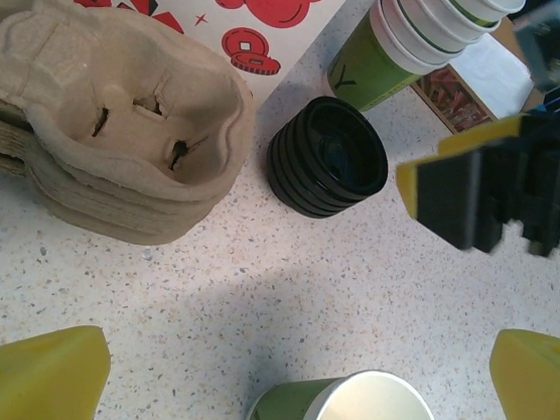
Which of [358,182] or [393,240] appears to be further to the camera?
[393,240]

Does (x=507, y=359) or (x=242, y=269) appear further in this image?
(x=242, y=269)

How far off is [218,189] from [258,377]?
0.530ft

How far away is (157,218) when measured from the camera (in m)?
0.205

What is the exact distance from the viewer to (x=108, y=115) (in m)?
0.228

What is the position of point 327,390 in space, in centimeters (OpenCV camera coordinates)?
(2.5, 9.5, 20.6)

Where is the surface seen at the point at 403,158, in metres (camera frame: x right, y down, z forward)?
(0.141, -0.059, 0.441)

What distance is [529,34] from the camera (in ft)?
0.618

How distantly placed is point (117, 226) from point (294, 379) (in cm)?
17.9

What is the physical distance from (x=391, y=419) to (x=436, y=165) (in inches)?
6.07

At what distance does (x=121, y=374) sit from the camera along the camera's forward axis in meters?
0.252

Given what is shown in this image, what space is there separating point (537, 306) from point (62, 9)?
0.553m

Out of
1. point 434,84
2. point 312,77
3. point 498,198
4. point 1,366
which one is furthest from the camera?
point 434,84

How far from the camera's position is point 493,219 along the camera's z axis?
0.205m

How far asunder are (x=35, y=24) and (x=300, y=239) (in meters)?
0.237

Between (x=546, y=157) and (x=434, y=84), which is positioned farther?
(x=434, y=84)

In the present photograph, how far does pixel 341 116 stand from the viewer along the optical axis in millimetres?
337

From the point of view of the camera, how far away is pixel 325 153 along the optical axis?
1.074 feet

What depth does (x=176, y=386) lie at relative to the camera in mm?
265

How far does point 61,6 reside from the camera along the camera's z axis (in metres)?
0.197

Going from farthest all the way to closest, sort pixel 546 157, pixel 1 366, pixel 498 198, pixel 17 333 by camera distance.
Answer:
pixel 17 333, pixel 498 198, pixel 546 157, pixel 1 366

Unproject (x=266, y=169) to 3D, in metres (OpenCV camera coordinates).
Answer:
(-0.012, -0.036, 0.352)

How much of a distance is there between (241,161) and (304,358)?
179 millimetres
